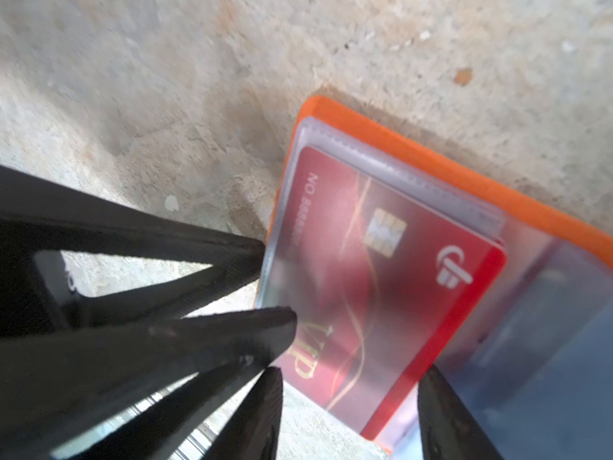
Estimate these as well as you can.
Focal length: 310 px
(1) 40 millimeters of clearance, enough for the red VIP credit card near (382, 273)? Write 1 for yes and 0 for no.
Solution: 0
